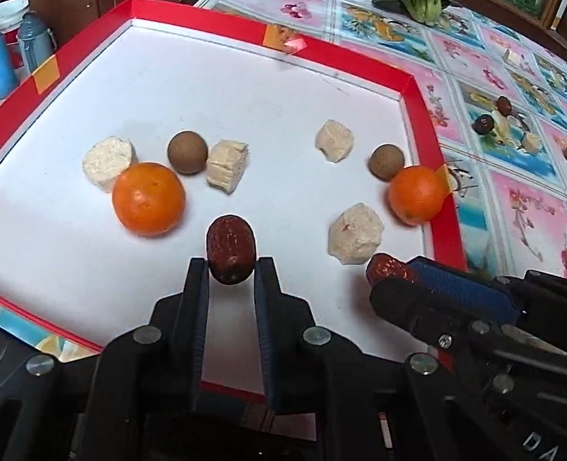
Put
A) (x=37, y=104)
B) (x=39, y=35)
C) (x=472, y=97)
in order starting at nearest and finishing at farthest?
(x=37, y=104)
(x=472, y=97)
(x=39, y=35)

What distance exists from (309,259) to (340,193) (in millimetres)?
51

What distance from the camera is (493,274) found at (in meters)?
0.202

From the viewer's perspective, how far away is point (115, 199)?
135 mm

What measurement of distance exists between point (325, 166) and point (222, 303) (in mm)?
108

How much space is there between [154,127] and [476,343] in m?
0.194

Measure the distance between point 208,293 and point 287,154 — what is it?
0.122 metres

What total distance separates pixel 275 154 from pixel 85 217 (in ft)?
0.373

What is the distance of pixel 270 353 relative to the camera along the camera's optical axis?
0.265 feet

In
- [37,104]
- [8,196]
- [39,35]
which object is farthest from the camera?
[39,35]

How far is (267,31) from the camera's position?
253 millimetres

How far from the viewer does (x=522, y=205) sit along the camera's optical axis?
0.250 m

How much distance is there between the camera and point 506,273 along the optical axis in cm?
20.5

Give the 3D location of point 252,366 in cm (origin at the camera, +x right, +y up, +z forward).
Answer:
(-1.1, -5.6, 13.8)

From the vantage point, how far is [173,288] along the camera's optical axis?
0.476 feet

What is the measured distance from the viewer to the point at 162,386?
0.226ft

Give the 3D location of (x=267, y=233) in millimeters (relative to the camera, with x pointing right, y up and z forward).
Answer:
(-8, -2, 173)

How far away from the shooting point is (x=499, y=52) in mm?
484

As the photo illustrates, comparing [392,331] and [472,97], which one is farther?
[472,97]

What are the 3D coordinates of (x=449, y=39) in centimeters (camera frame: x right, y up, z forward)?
(27.0, 27.8, 43.9)

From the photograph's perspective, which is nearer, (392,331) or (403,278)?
(403,278)

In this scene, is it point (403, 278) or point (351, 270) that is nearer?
point (403, 278)

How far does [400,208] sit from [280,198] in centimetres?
6.8
